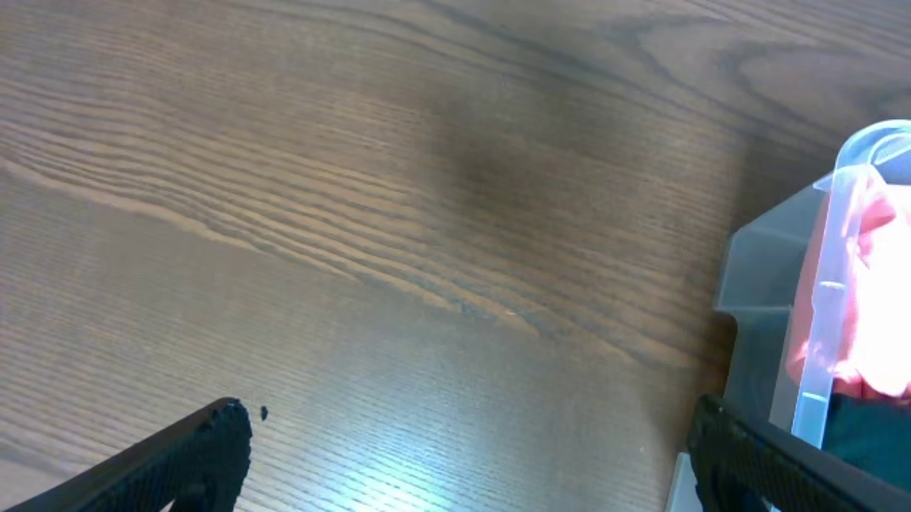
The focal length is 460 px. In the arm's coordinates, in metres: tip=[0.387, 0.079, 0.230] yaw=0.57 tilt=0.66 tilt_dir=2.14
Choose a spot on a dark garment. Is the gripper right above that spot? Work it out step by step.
Dark garment: pixel (869, 424)
Going straight down, the gripper lands at: (456, 370)
Gap right in the image: about 0.176 m
Gap up in the image: about -0.017 m
Image right, in the arm's axes = (cos(yaw), sin(yaw)) = (cos(0.57), sin(0.57)) = (0.842, 0.540)
Image up, in the arm's axes = (-sin(yaw), cos(yaw)) = (-0.540, 0.842)
Move = gap right * image right + gap up * image up = 0.176 * (0.842, 0.540) + (-0.017) * (-0.540, 0.842) = (0.157, 0.081) m
Goal = tip + move = (0.387, 0.079) + (0.157, 0.081) = (0.544, 0.160) m
Length of the move = sqrt(0.157^2 + 0.081^2) = 0.177 m
Lined up (within 0.02 m)? 0.177 >= 0.02, so no
